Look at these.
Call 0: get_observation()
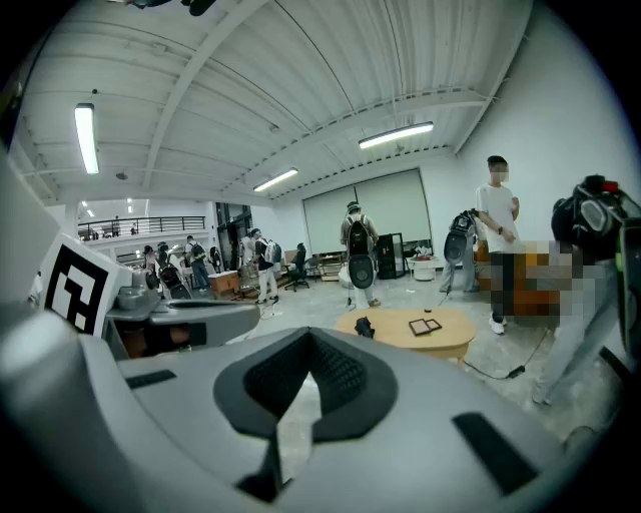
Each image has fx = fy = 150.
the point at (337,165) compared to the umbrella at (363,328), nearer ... The umbrella at (363,328).
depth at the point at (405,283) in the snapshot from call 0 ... 9.1 ft.
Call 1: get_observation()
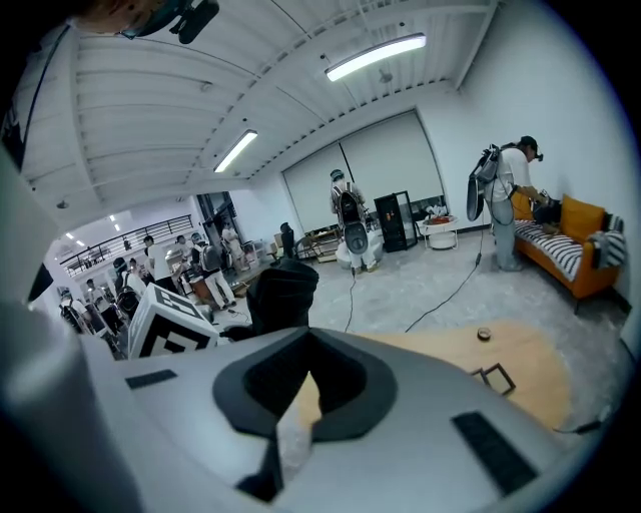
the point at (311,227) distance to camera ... 12.6 ft.
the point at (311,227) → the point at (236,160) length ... 7.7 ft.
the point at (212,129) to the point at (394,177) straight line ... 10.7 ft.
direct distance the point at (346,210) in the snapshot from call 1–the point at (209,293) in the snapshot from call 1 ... 9.3 ft.
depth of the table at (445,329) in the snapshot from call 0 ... 2.3 ft.
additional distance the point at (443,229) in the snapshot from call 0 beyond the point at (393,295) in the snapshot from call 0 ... 1.7 ft.
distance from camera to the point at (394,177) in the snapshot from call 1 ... 8.6 ft.
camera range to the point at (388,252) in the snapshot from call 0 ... 10.7 ft.
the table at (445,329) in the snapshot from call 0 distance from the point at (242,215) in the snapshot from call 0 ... 20.2 ft.
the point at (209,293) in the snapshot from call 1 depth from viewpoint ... 8.3 ft.
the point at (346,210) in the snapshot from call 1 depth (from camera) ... 6.3 ft.
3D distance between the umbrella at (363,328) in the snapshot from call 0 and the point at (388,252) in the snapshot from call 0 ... 9.2 ft.
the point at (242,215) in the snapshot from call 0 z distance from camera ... 17.5 ft.
